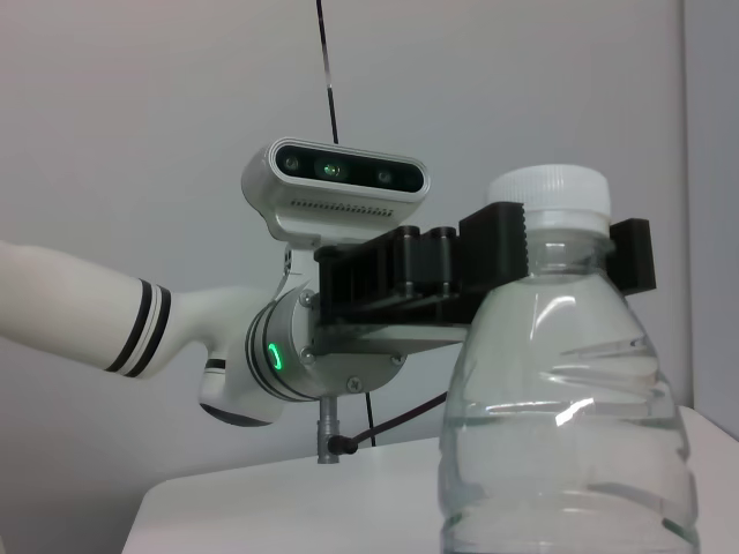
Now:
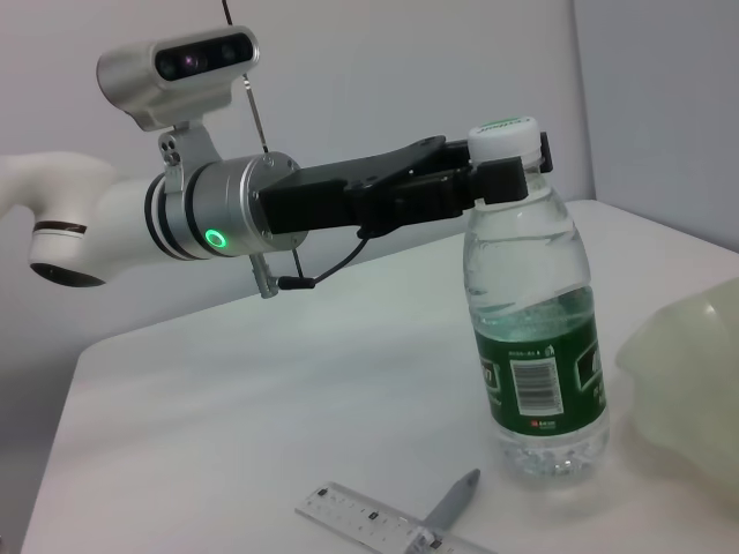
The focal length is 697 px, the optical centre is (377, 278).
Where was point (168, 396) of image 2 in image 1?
out of view
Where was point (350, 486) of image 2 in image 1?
out of view
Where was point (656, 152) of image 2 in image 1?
out of view
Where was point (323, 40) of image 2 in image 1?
[429, 221]
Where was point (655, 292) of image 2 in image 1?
out of view
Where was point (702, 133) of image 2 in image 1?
out of view
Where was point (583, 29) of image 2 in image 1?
[697, 240]
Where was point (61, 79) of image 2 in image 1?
[178, 233]
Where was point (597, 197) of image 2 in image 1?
[695, 406]
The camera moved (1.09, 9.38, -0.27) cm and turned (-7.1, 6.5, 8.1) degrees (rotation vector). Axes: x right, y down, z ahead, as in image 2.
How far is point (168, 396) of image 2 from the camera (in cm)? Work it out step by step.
Same point in image 1: out of view, so can't triangulate
Depth by eye ≈ 59.5 cm
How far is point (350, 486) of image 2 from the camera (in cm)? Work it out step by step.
Same point in image 1: out of view, so can't triangulate
Depth by eye ≈ 43.2 cm
